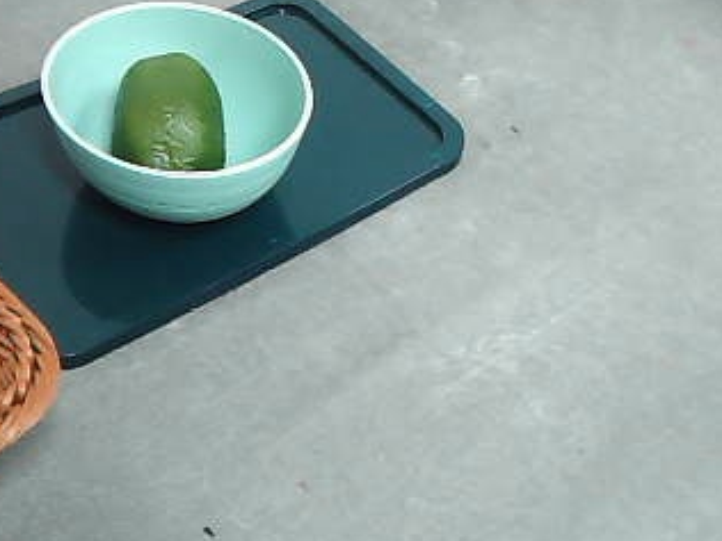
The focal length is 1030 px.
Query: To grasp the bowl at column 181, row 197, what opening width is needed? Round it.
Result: 12 centimeters
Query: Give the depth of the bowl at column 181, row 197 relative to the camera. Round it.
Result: 47 centimeters
